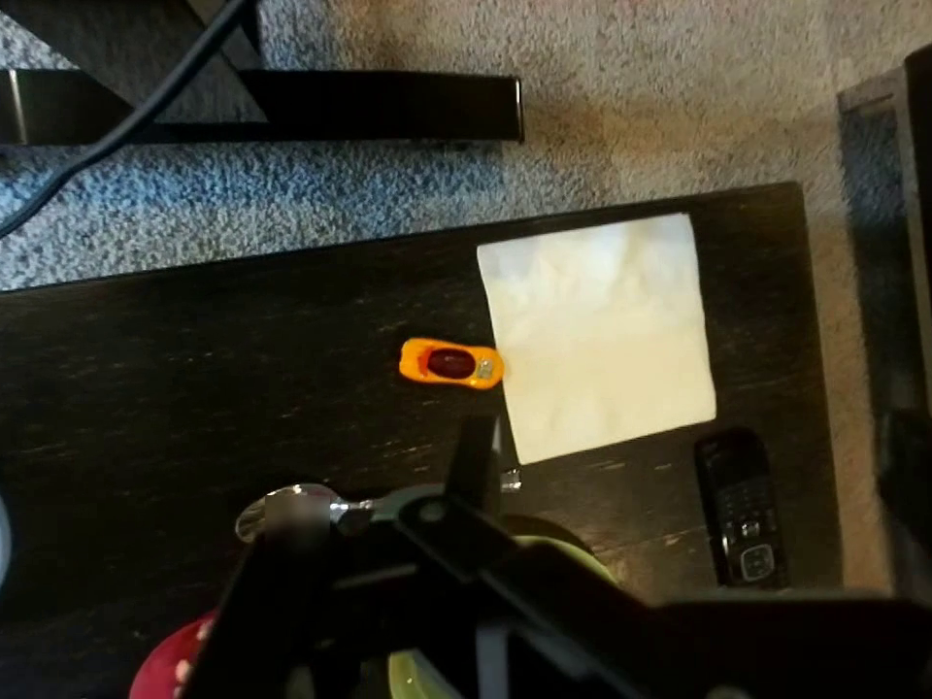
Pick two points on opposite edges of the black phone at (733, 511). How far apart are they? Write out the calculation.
Physical size ≈ 5.7 cm
Opposite edges: (705, 517), (775, 504)
Apparent size = sqrt((775 - 705)^2 + (517 - 504)^2) = 71 px
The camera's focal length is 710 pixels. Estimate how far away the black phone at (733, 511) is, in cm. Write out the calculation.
Distance from the camera = focal length * physical size / apparent size = 710 * 5.7 / 71 = 57.0 cm
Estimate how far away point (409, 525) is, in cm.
11.3
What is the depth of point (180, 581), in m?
0.49
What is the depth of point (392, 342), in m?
0.51
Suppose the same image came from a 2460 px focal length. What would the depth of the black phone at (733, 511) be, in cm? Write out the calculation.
Distance from the camera = focal length * physical size / apparent size = 2460 * 5.7 / 71 = 197.5 cm
